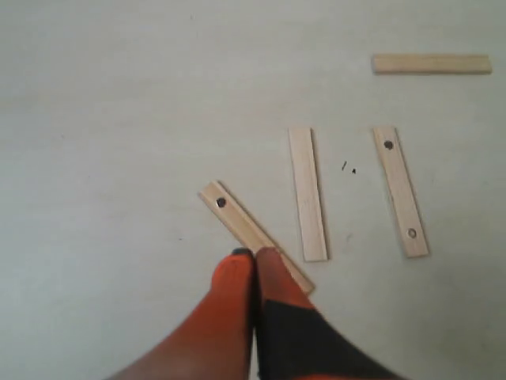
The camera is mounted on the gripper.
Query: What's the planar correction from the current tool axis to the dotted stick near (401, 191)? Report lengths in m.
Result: To center the dotted stick near (401, 191) on the tool axis, the gripper moves 0.120 m to the right and 0.054 m down.
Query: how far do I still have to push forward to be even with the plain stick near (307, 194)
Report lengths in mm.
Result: The approach-axis offset between the TCP and the plain stick near (307, 194) is 184 mm.
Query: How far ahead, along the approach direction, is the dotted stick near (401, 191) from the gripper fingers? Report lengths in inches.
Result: For the fingertips to be even with the dotted stick near (401, 191), the arm must advance 7.6 in.
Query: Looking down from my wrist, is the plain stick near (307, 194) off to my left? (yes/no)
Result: no
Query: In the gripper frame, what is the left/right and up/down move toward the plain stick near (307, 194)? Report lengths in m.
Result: To center the plain stick near (307, 194) on the tool axis, the gripper moves 0.043 m to the right and 0.053 m down.
